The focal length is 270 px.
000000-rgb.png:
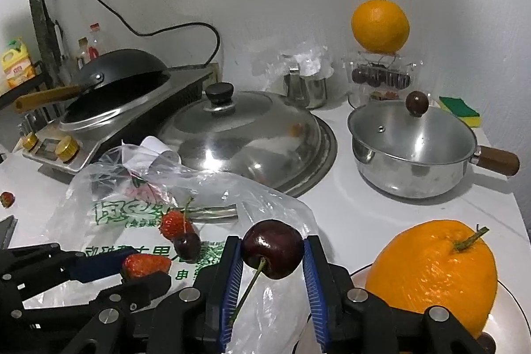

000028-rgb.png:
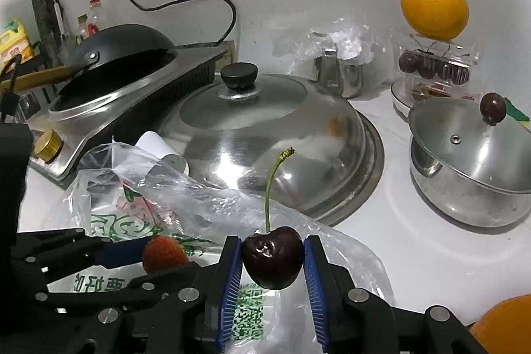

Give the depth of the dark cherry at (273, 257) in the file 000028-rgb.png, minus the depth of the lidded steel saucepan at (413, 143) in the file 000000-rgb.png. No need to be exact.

-8 inches

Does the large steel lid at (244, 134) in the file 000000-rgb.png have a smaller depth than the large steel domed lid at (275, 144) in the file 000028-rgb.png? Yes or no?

no

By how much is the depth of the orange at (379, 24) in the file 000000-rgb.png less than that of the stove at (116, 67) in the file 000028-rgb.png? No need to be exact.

3 inches

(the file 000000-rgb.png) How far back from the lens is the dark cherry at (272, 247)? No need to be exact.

4 inches

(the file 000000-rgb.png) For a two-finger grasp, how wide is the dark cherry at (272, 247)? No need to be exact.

1 inch

